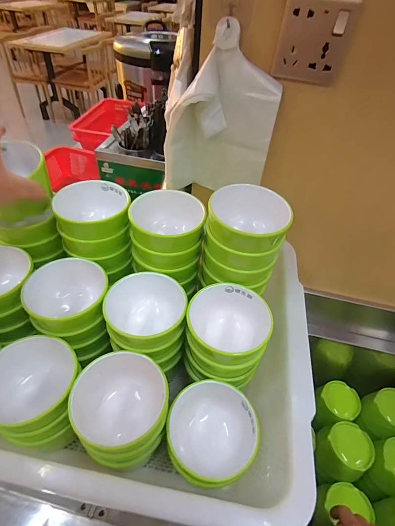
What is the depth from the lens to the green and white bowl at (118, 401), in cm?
37.2
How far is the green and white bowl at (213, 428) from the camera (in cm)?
38.6
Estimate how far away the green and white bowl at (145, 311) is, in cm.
42.7
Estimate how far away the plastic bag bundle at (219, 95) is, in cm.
45.7
